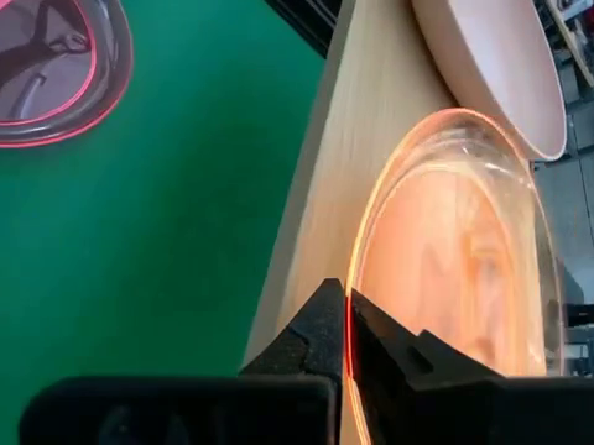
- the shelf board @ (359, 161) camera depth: 6 in
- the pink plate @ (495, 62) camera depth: 10 in
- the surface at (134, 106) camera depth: 10 in
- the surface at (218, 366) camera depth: 10 in
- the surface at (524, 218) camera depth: 8 in
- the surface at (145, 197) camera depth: 10 in
